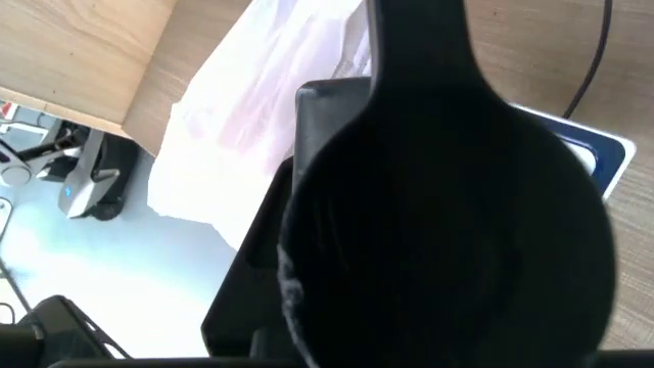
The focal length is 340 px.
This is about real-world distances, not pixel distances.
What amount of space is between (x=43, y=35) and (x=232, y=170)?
371 millimetres

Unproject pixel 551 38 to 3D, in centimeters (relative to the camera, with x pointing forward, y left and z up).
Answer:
(31.7, -21.3, 13.6)

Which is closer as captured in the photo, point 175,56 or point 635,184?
point 635,184

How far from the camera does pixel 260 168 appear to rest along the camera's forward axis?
0.380 metres

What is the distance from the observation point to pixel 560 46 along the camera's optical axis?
31.2cm

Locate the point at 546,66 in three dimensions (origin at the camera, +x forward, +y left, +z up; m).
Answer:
(0.313, -0.205, 0.108)

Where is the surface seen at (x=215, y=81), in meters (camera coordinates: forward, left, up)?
(0.357, 0.119, 0.107)

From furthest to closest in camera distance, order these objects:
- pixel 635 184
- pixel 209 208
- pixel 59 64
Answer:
pixel 59 64 > pixel 209 208 > pixel 635 184

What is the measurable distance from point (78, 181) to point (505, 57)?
1.862 meters

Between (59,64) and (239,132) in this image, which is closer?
(239,132)

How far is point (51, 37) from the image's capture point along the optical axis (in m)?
0.481

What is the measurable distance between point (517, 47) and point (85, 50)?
597 millimetres

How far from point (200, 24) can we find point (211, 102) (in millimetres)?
252

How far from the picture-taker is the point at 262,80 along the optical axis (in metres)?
0.374

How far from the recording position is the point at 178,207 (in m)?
0.332

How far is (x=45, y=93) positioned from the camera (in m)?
0.504

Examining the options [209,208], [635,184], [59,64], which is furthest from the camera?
[59,64]

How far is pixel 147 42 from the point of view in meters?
0.571

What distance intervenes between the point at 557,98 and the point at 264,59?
291 millimetres

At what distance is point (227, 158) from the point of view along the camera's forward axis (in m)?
0.370

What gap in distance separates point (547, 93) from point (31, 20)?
643 millimetres

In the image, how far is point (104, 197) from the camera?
1.653 meters

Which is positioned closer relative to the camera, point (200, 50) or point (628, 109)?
point (628, 109)
